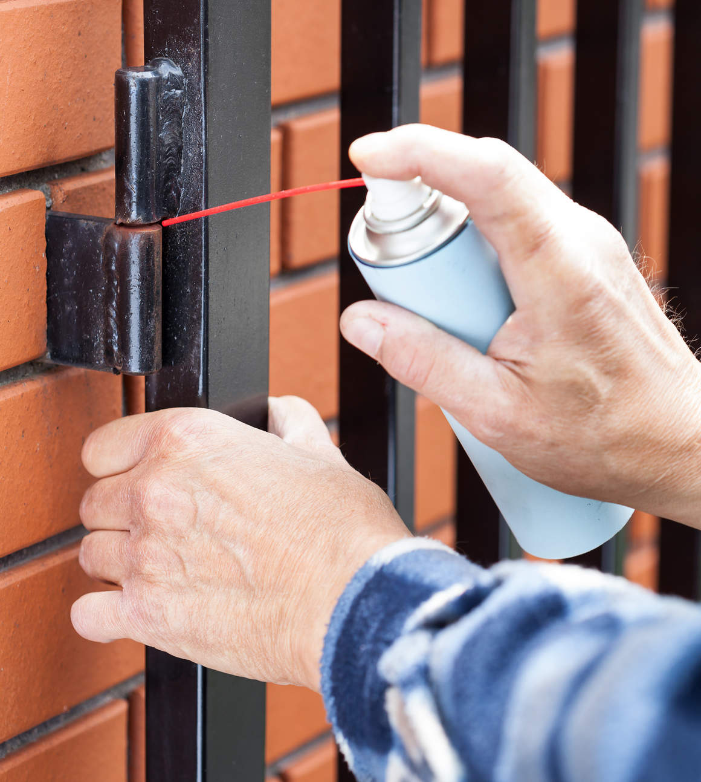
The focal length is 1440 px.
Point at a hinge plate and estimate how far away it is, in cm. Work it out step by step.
Location: (104, 294)
Edges: (88, 218), (118, 372)
Apparent size = √((118 - 88)² + (372 - 218)²) = 157 px
Actual size ≈ 7.1 cm
Distance = focal length × actual size / apparent size = 1440 × 7.1 / 157 = 65.1 cm
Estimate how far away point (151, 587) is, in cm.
65.1
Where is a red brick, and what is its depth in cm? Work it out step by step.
Location: (313, 207)
Edges: (306, 265), (316, 114)
Apparent size = √((316 - 306)² + (265 - 114)²) = 151 px
Actual size ≈ 9.1 cm
Distance = focal length × actual size / apparent size = 1440 × 9.1 / 151 = 86.8 cm
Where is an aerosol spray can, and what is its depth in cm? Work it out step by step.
Location: (467, 307)
Edges: (386, 179), (573, 554)
Apparent size = √((573 - 386)² + (554 - 179)²) = 419 px
Actual size ≈ 18.1 cm
Distance = focal length × actual size / apparent size = 1440 × 18.1 / 419 = 62.2 cm
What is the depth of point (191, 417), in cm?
65.2
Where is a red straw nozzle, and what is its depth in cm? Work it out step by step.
Location: (266, 199)
Edges: (161, 224), (361, 178)
Apparent size = √((361 - 161)² + (224 - 178)²) = 205 px
Actual size ≈ 8.9 cm
Distance = focal length × actual size / apparent size = 1440 × 8.9 / 205 = 62.5 cm
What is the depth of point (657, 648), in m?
0.474
